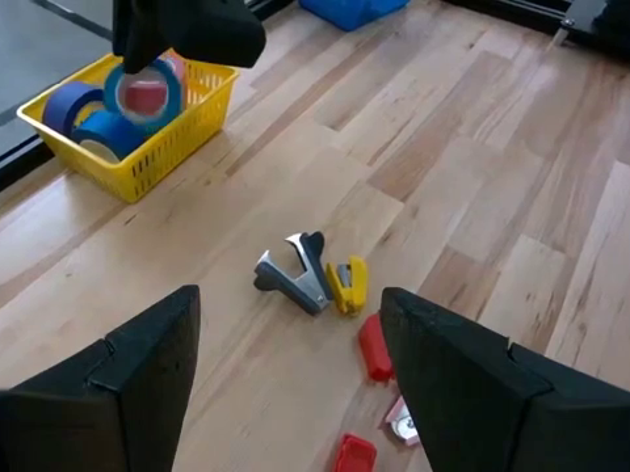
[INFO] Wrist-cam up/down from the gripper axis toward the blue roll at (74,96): up
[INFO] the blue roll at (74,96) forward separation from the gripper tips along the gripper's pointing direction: 25.6 cm
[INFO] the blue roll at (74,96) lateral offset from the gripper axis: 15.3 cm to the left
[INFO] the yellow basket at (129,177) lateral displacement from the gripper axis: 10.4 cm to the left
